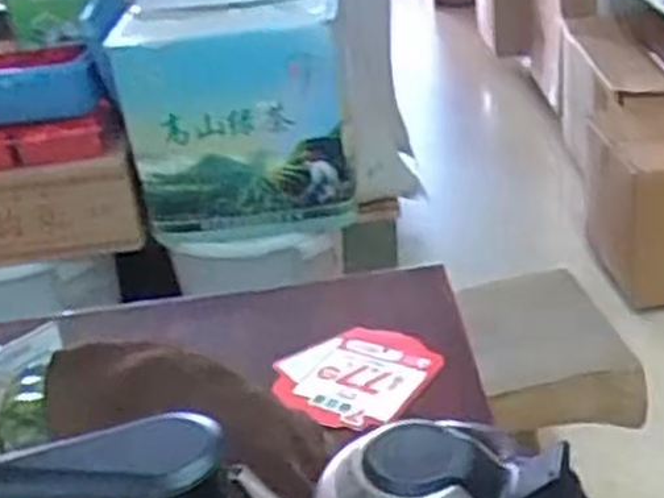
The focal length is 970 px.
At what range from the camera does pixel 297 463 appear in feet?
2.547

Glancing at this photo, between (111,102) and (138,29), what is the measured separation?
0.580 feet

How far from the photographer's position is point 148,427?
55.4cm

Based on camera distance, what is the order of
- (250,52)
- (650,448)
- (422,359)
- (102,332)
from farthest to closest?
(650,448) → (250,52) → (102,332) → (422,359)

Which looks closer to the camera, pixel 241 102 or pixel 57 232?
pixel 241 102

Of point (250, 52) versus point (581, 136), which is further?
point (581, 136)

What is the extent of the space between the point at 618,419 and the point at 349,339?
0.644m

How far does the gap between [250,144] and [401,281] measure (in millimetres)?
682

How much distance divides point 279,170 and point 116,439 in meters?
1.268

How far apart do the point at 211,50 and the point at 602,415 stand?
86.2 cm

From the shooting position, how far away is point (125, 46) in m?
1.636

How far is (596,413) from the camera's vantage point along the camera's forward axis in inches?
58.99

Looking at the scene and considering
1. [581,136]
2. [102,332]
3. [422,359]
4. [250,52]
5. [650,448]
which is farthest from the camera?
[581,136]

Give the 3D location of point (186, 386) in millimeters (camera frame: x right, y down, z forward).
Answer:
(-111, 106, 746)

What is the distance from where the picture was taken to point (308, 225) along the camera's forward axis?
6.182ft

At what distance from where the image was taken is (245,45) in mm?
1596

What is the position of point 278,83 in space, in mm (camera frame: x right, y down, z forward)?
(-91, -282, 1657)

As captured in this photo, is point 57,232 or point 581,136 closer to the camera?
point 57,232

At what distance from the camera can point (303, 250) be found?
1.911 meters

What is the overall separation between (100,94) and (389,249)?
40.14 inches

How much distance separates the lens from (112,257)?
1930 mm

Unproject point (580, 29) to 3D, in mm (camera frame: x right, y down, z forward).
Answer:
(730, -645, 2835)

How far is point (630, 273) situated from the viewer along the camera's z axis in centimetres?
225.0
